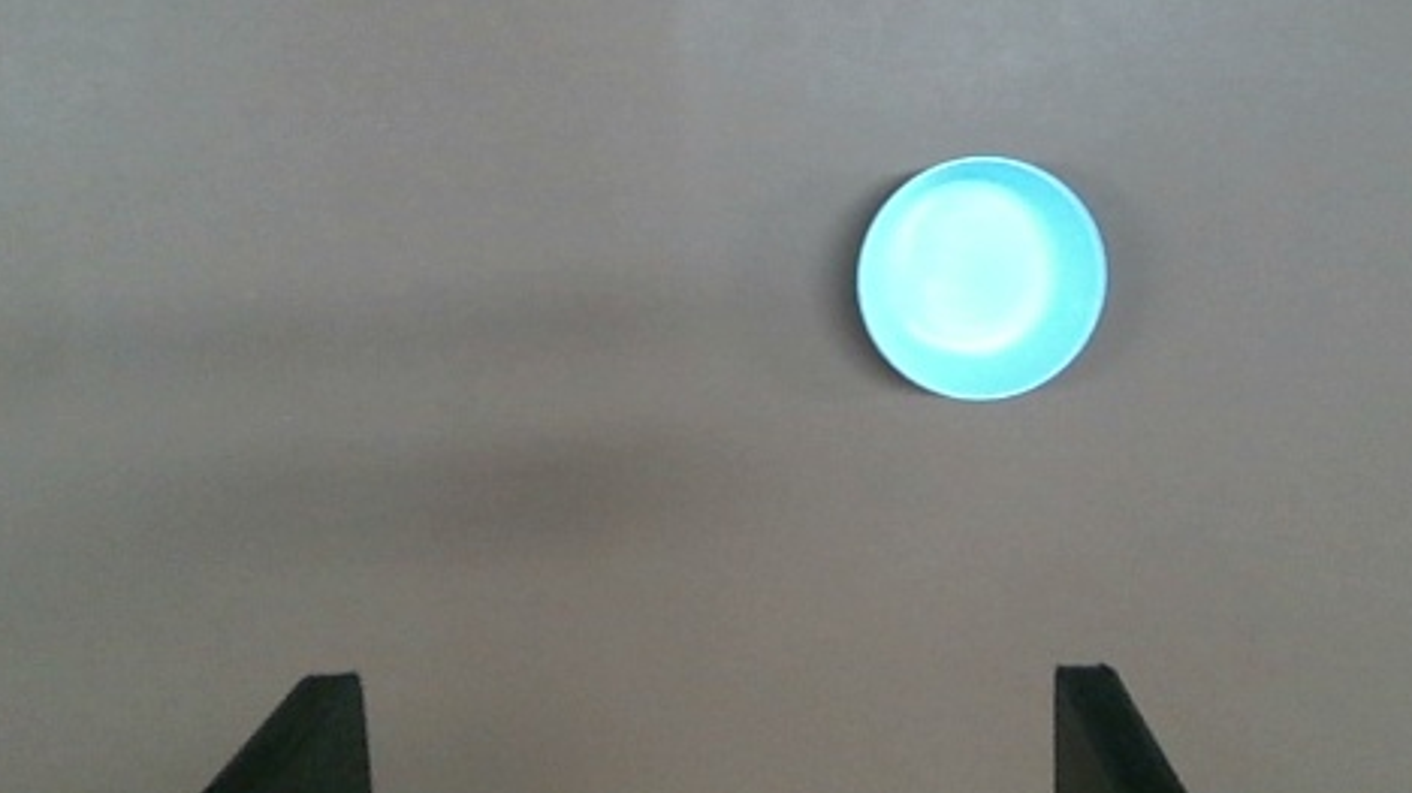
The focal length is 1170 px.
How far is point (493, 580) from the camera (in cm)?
63.1
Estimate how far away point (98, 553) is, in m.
0.631
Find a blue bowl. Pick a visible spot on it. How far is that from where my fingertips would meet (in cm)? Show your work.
Where the fingertips would meet: pixel (712, 688), depth ~ 16.4 cm
Blue bowl: pixel (985, 272), depth ~ 60.6 cm
Ahead = object depth - fingertip depth = 60.6 - 16.4 = 44.2 cm
Right of the fingertips ~ 11.2 cm
Down from the fingertips ~ -5.5 cm
Distance = sqrt(ahead**2 + right**2 + down**2) = sqrt(44.2**2 + 11.2**2 + (-5.5)**2) = 45.9 cm
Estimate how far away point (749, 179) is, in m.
0.611
